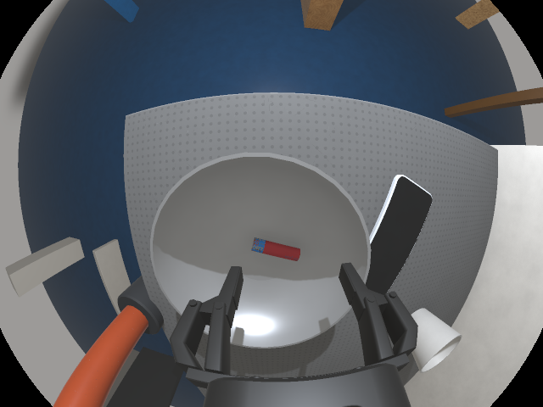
Q: So how far is the cup at (428,335) from the bowl at (270,210)?
A: The distance from the cup at (428,335) to the bowl at (270,210) is 325 mm.
Q: Find the distance between the battery at (276,249) and the camera.
A: From the look of it, the battery at (276,249) is 184 mm from the camera.
Q: Compute the depth difference, pixel (176,314) minus the phone at (396,231).
A: Depth-wise, pixel (176,314) exceeds the phone at (396,231) by 35 mm.
Q: Tell me the distance from the viewpoint to the cup at (428,335).
A: The photo places the cup at (428,335) at a depth of 166 mm.
Q: Please determine how far apart the battery at (276,249) and the phone at (396,231) are.
A: Going straight from the battery at (276,249) to the phone at (396,231) covers 150 mm.
